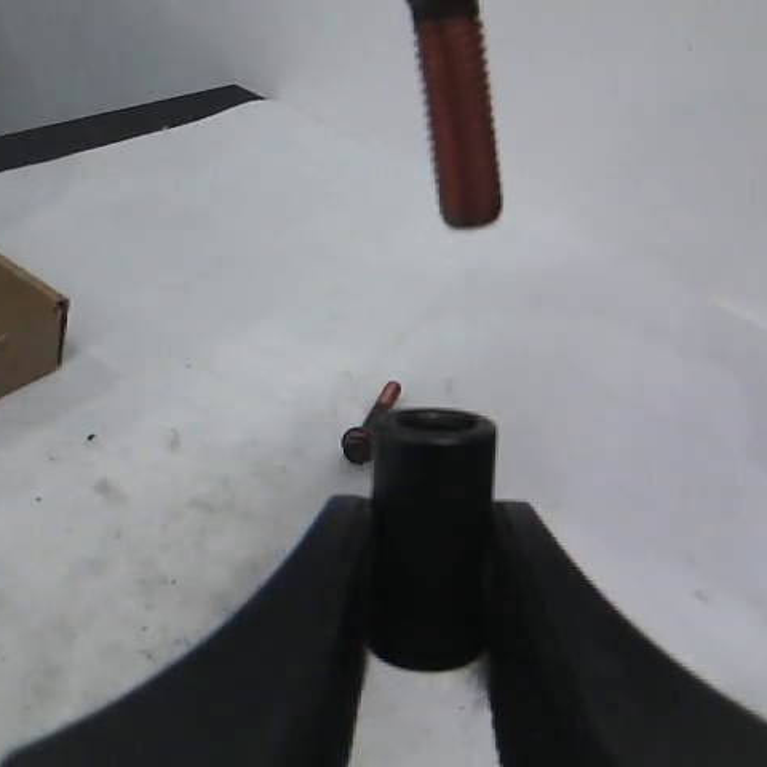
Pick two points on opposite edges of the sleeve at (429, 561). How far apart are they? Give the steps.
True span ≈ 3.8 cm
Edges: (426, 671), (435, 408)
Span in pixels = √((435 - 426)² + (671 - 408)²) = 263 px
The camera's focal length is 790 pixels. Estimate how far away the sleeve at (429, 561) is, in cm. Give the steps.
Depth = focal length × true span / span in pixels = 790 × 3.8 / 263 = 11.4 cm
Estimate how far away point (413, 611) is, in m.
0.109
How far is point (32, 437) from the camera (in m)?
0.363
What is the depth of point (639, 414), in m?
0.507
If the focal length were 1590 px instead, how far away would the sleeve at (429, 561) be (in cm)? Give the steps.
Depth = focal length × true span / span in pixels = 1590 × 3.8 / 263 = 23.0 cm
